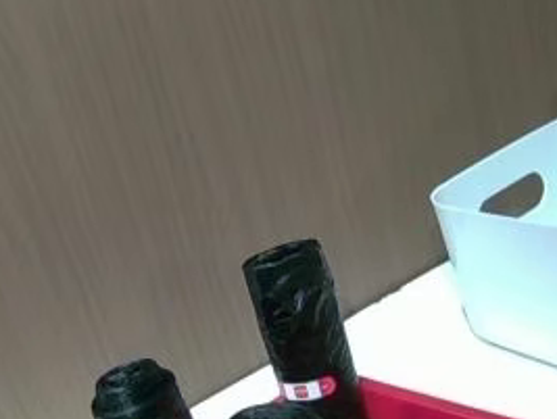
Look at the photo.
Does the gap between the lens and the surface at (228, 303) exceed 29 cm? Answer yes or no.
Yes.
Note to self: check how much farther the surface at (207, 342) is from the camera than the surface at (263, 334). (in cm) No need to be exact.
20
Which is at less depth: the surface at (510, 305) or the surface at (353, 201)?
surface at (510, 305)
